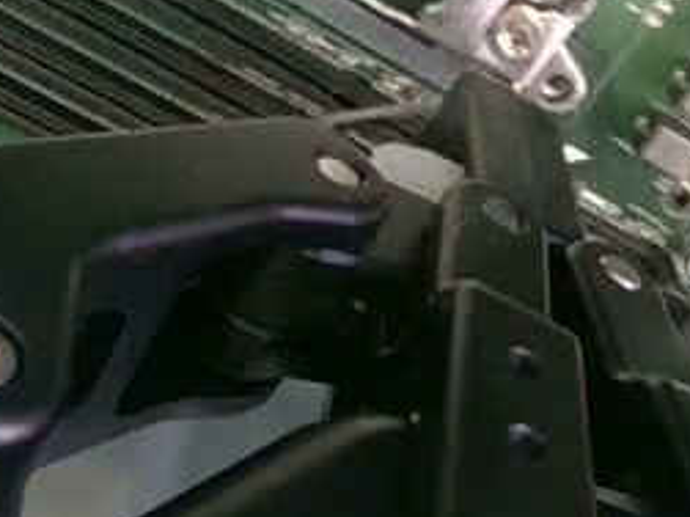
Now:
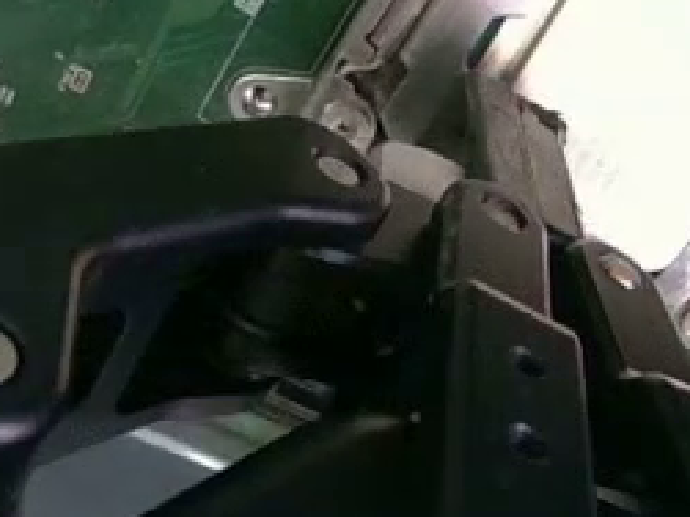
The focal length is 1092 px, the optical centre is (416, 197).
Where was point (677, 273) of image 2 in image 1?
out of view
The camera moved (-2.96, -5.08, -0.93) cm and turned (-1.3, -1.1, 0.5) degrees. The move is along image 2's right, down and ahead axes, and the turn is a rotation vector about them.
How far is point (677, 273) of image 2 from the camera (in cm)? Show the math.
In image 1: out of view, so can't triangulate
Depth by eye ≈ 17.8 cm
